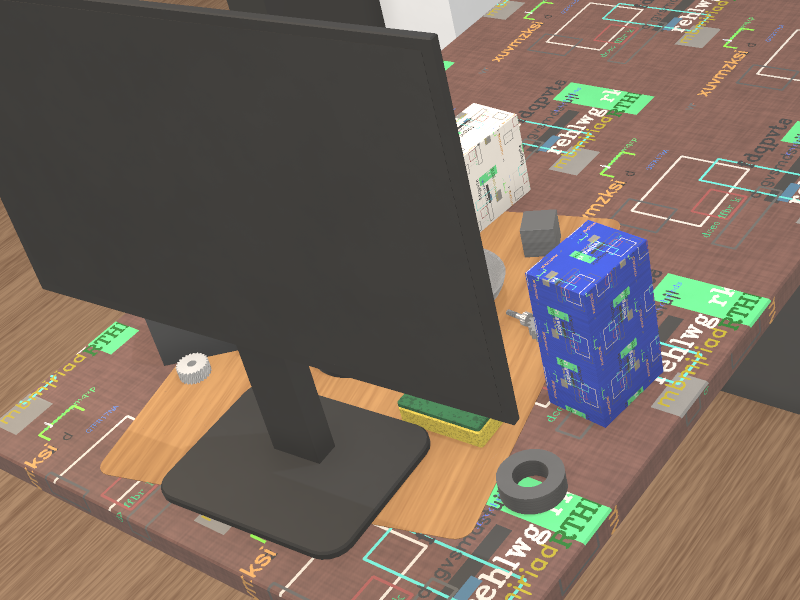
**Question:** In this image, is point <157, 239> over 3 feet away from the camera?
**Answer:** Yes

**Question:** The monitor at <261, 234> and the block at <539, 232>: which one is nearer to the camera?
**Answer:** The monitor

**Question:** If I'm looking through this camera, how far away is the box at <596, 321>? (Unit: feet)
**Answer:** 3.8 feet

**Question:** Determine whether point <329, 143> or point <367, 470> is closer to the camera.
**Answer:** Point <329, 143>

